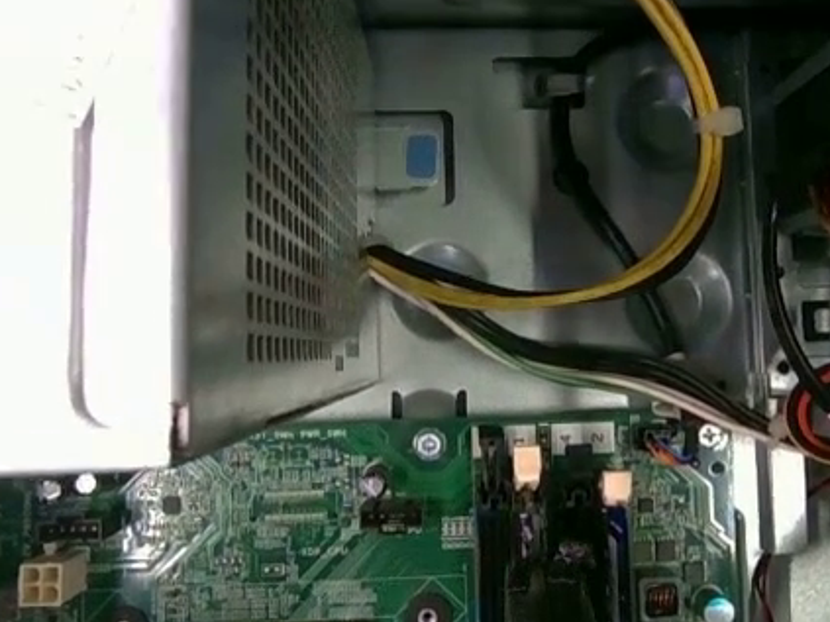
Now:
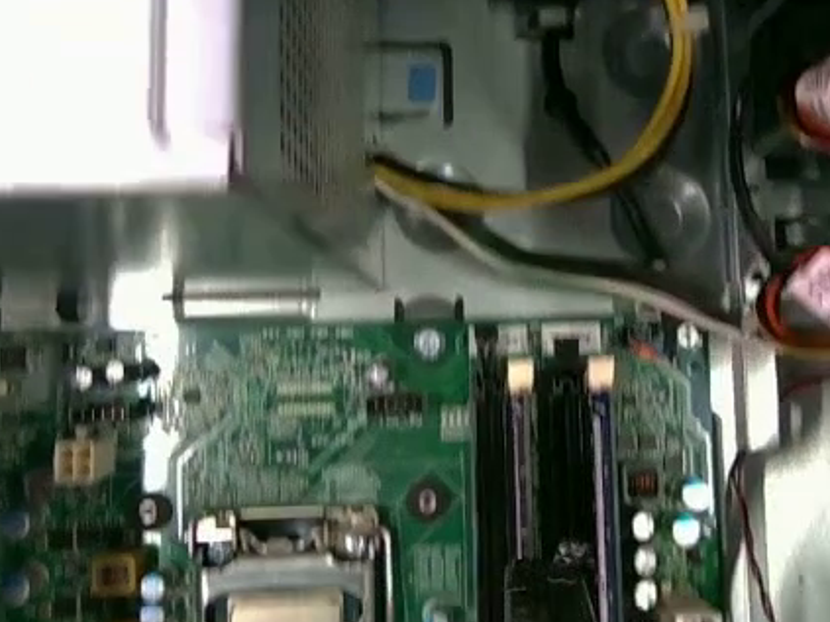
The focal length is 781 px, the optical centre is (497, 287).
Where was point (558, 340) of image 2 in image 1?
[569, 444]
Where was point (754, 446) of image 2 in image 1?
[780, 548]
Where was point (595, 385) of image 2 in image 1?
[610, 499]
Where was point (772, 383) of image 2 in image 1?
[799, 479]
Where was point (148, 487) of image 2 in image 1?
[124, 603]
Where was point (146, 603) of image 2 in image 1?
out of view
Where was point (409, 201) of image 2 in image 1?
[407, 294]
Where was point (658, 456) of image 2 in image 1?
[677, 565]
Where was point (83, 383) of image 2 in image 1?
[51, 493]
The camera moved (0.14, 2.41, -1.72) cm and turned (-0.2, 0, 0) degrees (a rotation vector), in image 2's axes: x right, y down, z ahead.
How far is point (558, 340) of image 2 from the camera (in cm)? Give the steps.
In image 1: (569, 444)
Lens distortion: small
With the camera's turn undone = (569, 444) rotated by (0.2, 0, 0) degrees = (569, 441)
Parallax in y = 441 - 340 = 101 px
Pixels from centre = 441 - 287 = 154 px
Depth = (focal length × move down - pixels from centre × move ahead) / parallax = (781 × 2.41 - 154 × (-1.72)) / 101 = (1882.21 - (-264.88)) / 101 = 2147.09 / 101 = 21.3 cm
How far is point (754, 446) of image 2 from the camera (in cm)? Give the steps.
In image 1: (780, 548)
Lens distortion: small
With the camera's turn undone = (780, 548) rotated by (0.2, 0, 0) degrees = (780, 545)
Parallax in y = 545 - 446 = 99 px
Pixels from centre = 545 - 287 = 258 px
Depth = (focal length × move down - pixels from centre × move ahead) / parallax = (781 × 2.41 - 258 × (-1.72)) / 99 = (1882.21 - (-443.76)) / 99 = 2325.97 / 99 = 23.5 cm
